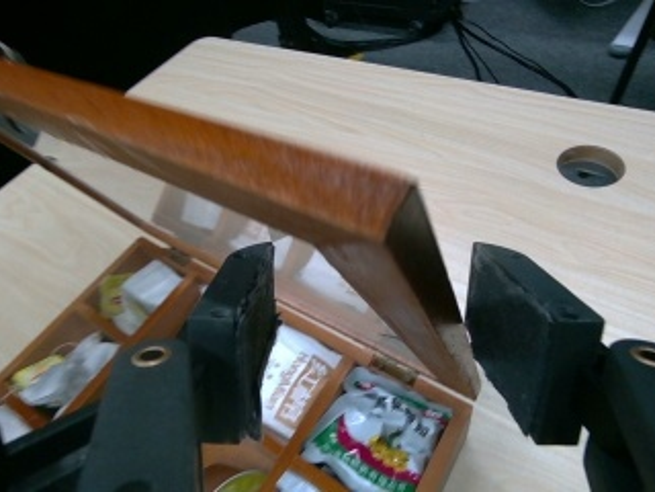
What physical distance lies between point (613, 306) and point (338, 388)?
0.616 ft

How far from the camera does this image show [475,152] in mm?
392

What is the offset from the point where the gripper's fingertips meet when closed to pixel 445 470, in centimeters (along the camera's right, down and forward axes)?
(4.4, 9.7, 9.2)

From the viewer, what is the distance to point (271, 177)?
0.052 m

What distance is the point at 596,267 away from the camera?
11.86 inches

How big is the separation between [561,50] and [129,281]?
64.67 inches

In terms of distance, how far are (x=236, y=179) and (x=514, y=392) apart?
0.198ft

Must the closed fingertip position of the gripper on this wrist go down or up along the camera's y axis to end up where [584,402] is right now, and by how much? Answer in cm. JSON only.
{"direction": "down", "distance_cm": 1.8}

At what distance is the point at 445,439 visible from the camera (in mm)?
206

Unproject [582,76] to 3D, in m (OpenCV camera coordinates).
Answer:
(0.799, -0.530, 1.375)

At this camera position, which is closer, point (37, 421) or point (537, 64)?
point (37, 421)

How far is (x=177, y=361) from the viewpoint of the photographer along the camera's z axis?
0.209ft

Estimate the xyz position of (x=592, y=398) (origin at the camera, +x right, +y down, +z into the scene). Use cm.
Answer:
(4.0, 2.3, 6.6)

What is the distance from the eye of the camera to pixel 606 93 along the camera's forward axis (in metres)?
1.310

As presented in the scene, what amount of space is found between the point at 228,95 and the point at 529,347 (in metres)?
0.523

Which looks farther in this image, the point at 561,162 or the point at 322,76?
the point at 322,76

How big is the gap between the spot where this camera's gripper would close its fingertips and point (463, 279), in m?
0.222

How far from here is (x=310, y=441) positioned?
8.74 inches

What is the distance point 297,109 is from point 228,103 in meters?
0.093

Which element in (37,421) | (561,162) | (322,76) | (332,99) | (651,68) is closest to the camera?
(37,421)

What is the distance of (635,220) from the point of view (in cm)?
31.8

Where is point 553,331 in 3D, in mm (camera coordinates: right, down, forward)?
(34, 13, 67)

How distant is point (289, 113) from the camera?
0.484 m

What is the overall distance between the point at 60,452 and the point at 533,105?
0.453m

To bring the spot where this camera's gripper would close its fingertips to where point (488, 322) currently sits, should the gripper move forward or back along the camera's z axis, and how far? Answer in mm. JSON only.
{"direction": "back", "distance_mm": 25}

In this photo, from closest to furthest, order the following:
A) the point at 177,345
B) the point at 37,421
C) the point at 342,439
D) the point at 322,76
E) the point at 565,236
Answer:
1. the point at 177,345
2. the point at 342,439
3. the point at 37,421
4. the point at 565,236
5. the point at 322,76

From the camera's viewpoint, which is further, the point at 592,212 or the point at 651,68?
the point at 651,68
